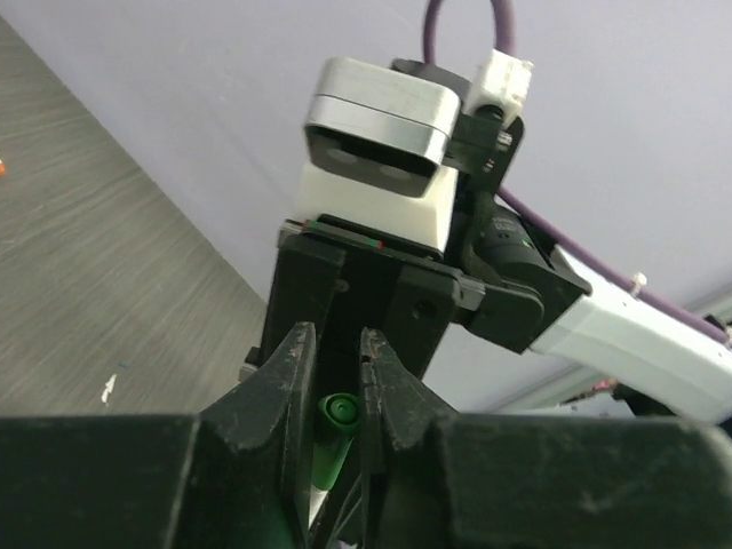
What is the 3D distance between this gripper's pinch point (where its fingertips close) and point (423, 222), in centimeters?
5.7

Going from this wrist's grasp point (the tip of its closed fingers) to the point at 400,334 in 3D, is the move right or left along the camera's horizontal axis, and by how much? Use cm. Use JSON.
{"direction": "right", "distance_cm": 2.1}

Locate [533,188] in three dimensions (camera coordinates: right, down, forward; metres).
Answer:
(0.206, -0.106, 0.619)

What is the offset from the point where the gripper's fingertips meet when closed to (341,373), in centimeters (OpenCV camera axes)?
(0.0, 2.0, 4.2)

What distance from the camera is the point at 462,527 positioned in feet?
0.108

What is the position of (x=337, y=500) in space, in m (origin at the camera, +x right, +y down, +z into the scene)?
(-0.010, 0.077, 0.166)

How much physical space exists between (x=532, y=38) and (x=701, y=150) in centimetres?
24.1

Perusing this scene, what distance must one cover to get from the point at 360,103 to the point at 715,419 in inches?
14.17

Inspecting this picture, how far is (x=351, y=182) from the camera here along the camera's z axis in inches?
6.96

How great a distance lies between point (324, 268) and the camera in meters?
0.166

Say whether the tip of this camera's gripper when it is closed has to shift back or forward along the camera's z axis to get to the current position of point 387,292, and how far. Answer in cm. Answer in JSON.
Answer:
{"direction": "forward", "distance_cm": 2.9}

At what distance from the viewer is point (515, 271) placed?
26.4cm

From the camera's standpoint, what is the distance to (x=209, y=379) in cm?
50.0

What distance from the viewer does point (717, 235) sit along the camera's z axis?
2.073 ft

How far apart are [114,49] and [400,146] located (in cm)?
58.0

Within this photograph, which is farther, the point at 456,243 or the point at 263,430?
the point at 456,243

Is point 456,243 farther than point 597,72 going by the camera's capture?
No

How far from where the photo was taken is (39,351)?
360 millimetres

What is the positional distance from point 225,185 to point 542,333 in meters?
0.471

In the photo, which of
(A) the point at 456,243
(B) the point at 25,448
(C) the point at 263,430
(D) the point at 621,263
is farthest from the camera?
(D) the point at 621,263

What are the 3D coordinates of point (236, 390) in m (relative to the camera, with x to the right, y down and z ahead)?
(-0.025, 0.022, 0.093)

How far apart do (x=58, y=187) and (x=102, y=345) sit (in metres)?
0.175

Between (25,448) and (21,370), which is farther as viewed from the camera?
(21,370)

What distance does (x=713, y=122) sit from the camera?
0.577 m

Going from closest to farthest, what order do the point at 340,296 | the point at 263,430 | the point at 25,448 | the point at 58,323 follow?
the point at 25,448
the point at 263,430
the point at 340,296
the point at 58,323

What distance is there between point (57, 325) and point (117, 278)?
9.1 centimetres

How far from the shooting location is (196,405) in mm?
465
